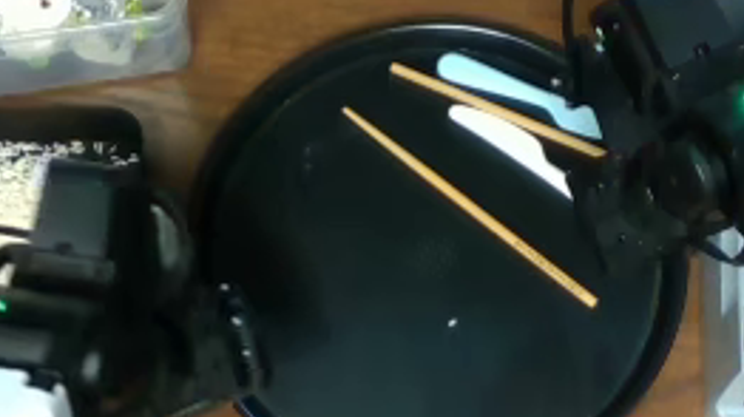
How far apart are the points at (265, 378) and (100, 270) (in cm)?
14.9
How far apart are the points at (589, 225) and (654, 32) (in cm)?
14.3
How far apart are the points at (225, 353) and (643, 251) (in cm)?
24.3
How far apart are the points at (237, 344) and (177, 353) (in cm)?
4.3
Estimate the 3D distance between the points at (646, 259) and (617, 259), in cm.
1.7
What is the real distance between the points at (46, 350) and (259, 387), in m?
0.20
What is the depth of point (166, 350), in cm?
71.0
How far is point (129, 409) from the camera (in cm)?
69.5
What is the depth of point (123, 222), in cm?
66.0
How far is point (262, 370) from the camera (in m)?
0.75
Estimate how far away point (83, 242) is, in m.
0.64
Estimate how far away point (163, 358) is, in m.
0.70
